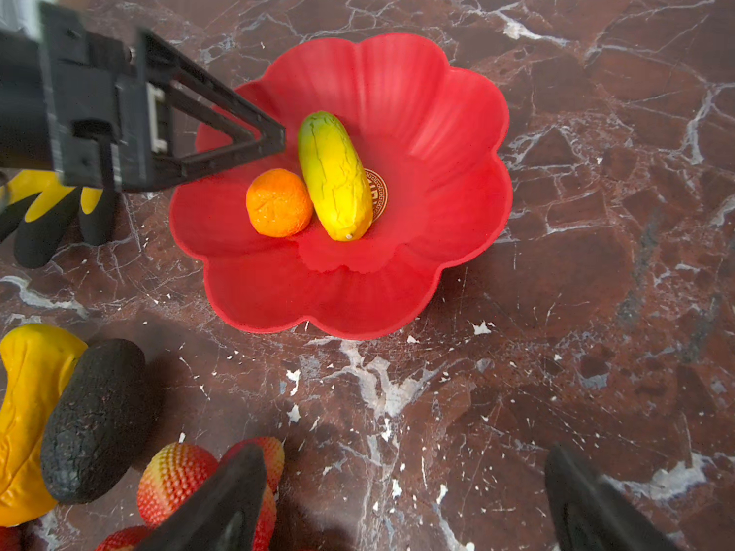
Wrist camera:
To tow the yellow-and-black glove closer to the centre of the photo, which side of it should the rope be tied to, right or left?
Right
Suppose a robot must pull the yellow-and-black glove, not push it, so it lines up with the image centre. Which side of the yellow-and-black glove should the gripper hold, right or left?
Right
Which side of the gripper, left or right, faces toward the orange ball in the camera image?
Left
